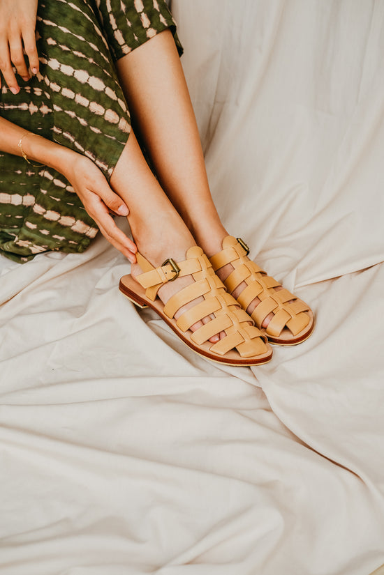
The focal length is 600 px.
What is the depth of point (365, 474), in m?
0.671
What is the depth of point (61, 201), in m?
0.922
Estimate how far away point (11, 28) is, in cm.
78.4
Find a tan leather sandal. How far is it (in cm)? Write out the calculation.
Location: (213, 303)
Opposite edges: (137, 258), (268, 360)
Span in the image = √((268 − 137)² + (360 − 258)²) = 166 px
True span ≈ 23.0 cm
Depth = focal length × true span ÷ span in the image = 600 × 23.0 ÷ 166 = 83.1 cm
